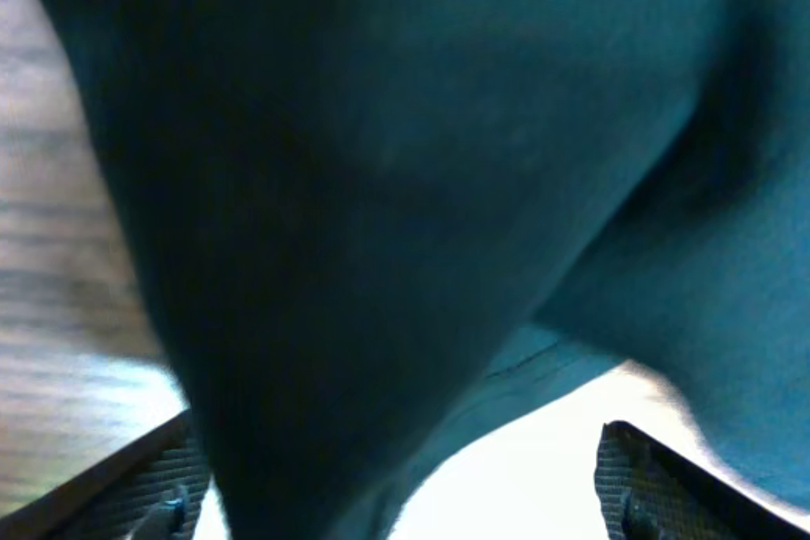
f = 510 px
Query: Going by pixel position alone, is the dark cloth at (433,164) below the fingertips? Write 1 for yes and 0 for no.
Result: 0
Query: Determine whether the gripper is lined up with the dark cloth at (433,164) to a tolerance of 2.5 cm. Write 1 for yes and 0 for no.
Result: 0
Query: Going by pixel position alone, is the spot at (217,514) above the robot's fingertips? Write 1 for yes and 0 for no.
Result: 0
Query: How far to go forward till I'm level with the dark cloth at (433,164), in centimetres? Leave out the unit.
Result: 2.2
